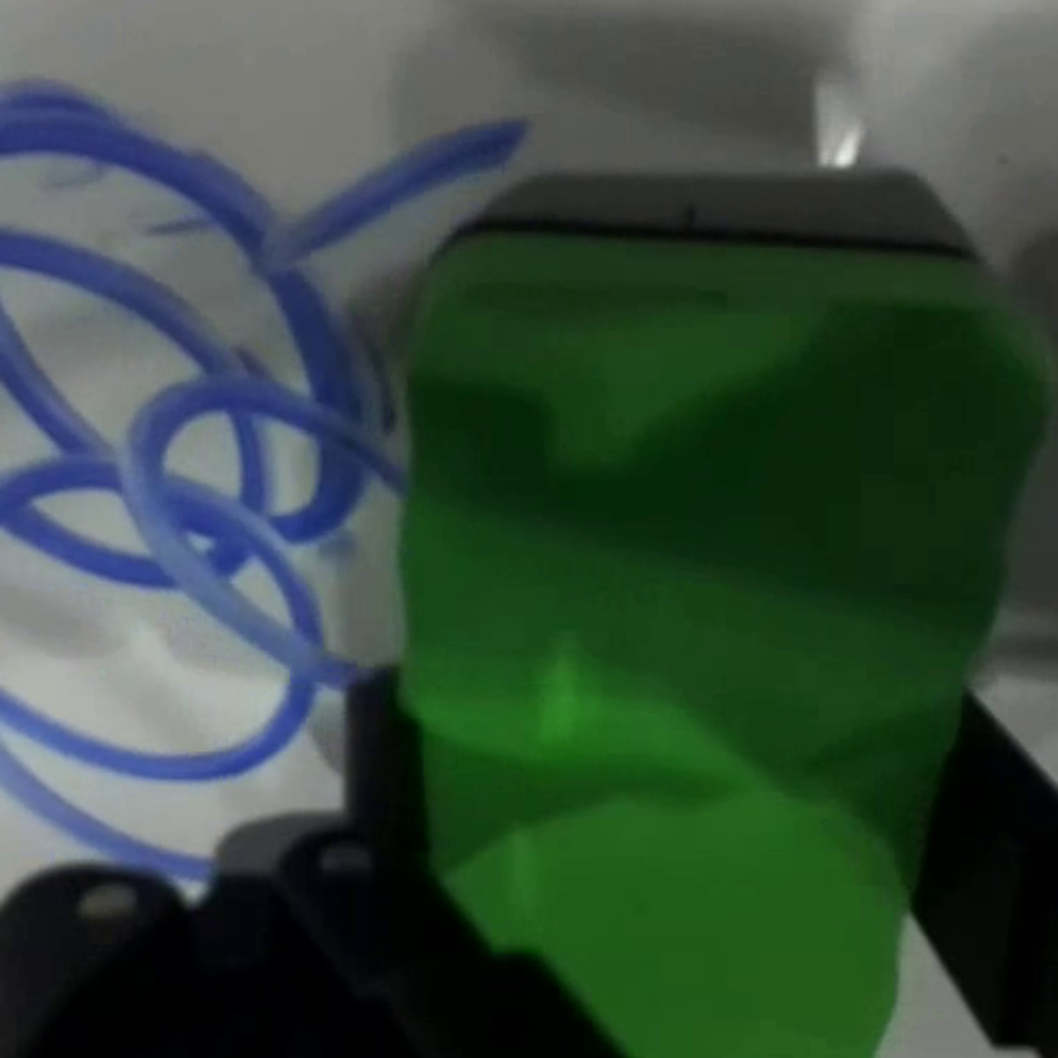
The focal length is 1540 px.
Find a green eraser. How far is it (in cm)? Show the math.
Pixel: (725, 477)
Endpoints: (406, 638), (981, 649)
Size in the image = sqrt((981 - 406)^2 + (649 - 638)^2) = 575 px
Actual size: about 5.3 cm
Distance from the camera = focal length * actual size / size in the image = 1540 * 5.3 / 575 = 14.2 cm
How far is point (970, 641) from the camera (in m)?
0.142
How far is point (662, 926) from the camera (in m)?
0.156
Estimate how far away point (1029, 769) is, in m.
0.141
